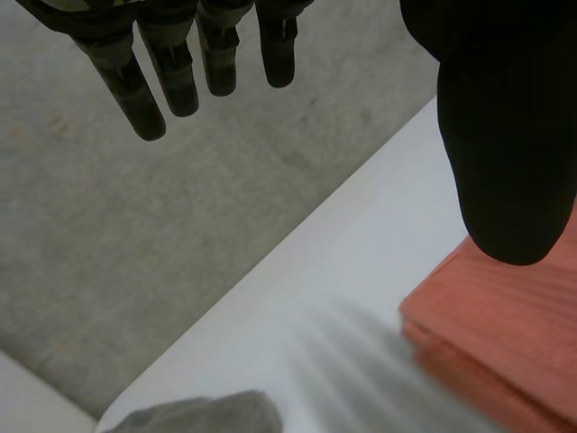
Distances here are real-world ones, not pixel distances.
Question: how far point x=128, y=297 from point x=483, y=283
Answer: 580 millimetres

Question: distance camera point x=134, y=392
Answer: 605 millimetres

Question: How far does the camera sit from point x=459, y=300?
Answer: 285 millimetres

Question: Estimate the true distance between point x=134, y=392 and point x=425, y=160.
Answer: 620 millimetres

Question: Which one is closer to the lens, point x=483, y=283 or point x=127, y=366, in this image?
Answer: point x=483, y=283

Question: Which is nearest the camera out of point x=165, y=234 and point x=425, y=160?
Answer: point x=425, y=160

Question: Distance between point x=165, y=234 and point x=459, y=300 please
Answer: 516 millimetres

